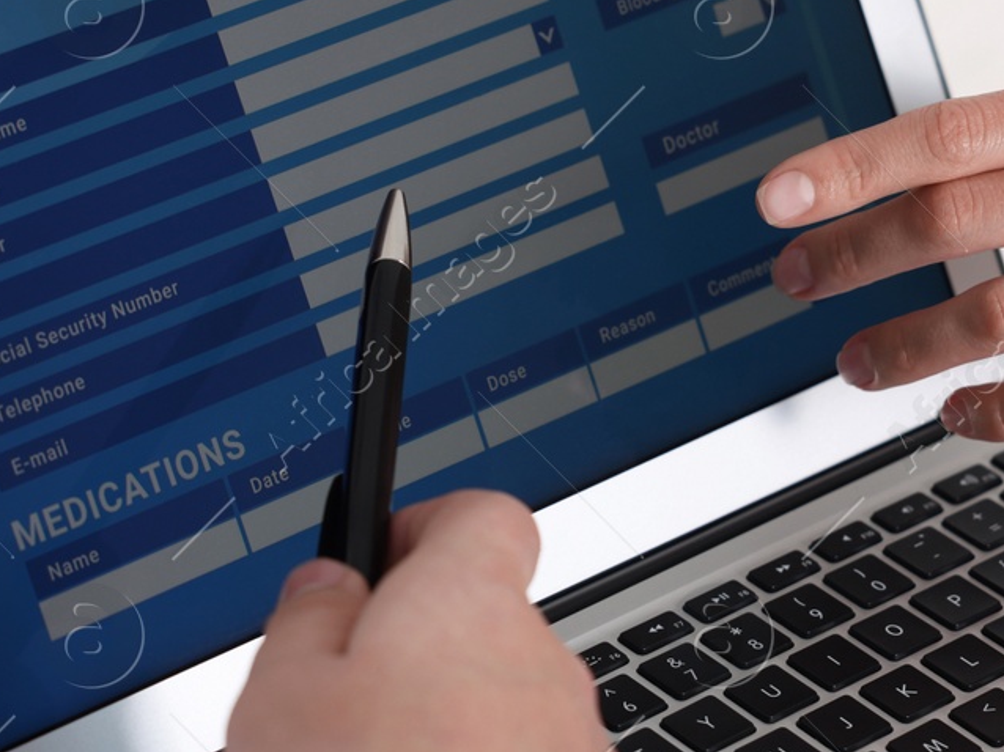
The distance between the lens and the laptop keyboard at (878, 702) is 554 mm.
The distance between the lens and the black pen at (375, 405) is 486 mm.
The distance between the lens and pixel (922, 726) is 548 mm.
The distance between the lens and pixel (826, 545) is 600 mm.
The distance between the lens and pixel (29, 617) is 545 mm.
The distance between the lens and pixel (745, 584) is 589 mm.
